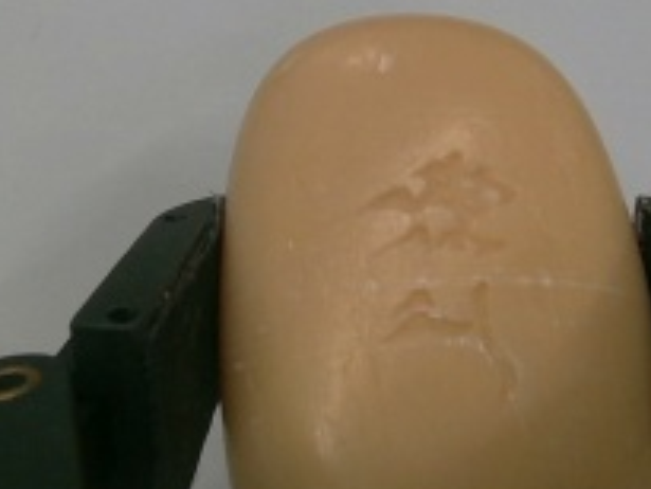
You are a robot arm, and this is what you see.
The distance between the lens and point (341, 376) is 7.5 cm.
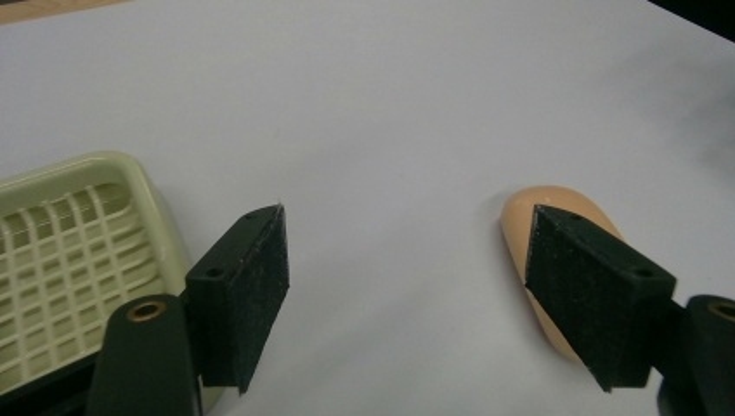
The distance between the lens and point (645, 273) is 6.8 cm.
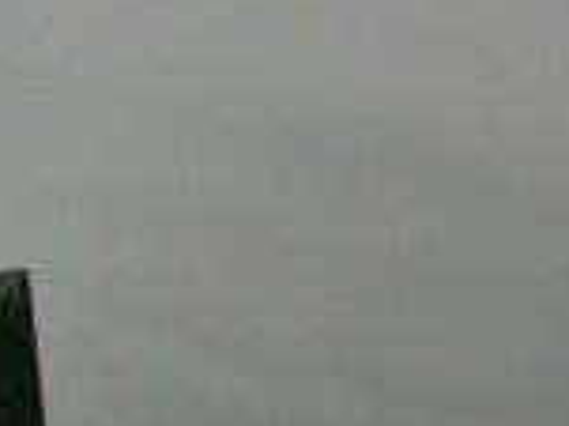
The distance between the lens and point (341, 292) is 14.7 cm.
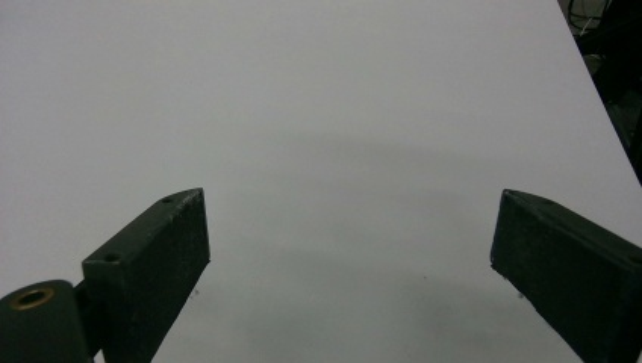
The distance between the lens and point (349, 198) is 14.5 cm.
